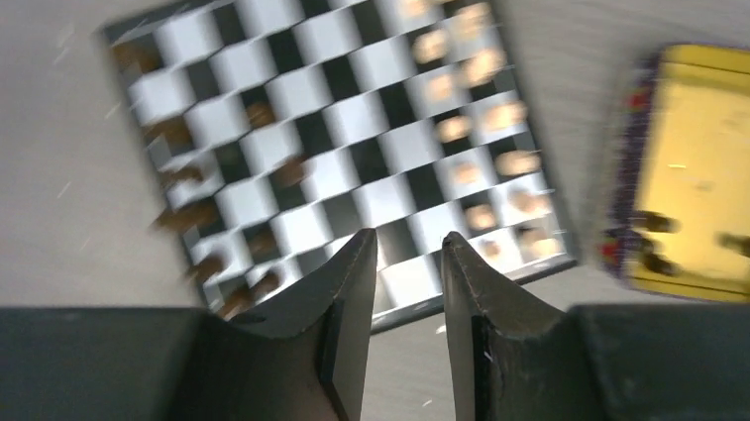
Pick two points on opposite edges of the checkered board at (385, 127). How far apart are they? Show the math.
Actual size ≈ 27.1 cm
Edge pixels: (166, 202), (516, 84)
Size in pixels = √((516 − 166)² + (202 − 84)²) = 369 px
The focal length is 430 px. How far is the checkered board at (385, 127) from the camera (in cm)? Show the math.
Distance from the camera = focal length × actual size ÷ size in pixels = 430 × 27.1 ÷ 369 = 31.6 cm
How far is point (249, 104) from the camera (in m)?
0.310
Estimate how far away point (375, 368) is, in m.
0.339
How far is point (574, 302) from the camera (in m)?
0.338
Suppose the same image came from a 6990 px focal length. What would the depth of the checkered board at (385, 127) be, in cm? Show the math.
Distance from the camera = focal length × actual size ÷ size in pixels = 6990 × 27.1 ÷ 369 = 513.4 cm
